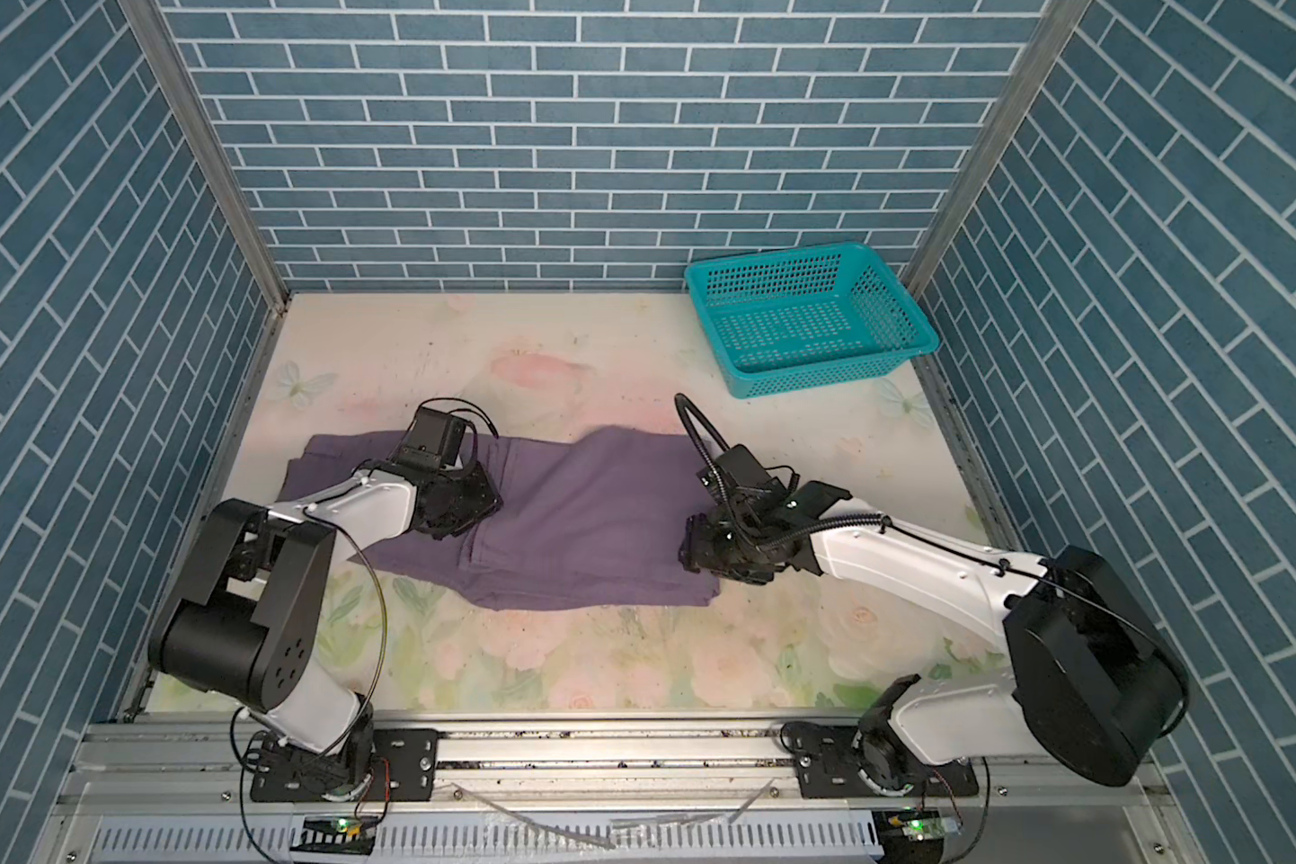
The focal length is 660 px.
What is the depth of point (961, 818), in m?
0.705
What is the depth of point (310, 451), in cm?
99.9
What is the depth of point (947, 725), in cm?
58.4
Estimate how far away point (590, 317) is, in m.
1.225
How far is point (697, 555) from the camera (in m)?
0.784
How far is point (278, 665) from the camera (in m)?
0.455
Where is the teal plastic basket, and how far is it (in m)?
(782, 320), 1.199 m
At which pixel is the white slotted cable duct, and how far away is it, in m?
(761, 834), 0.713 m
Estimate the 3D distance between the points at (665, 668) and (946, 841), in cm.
33.5
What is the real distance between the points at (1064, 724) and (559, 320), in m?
0.895
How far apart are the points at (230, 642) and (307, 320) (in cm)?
83.5
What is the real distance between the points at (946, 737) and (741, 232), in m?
0.804
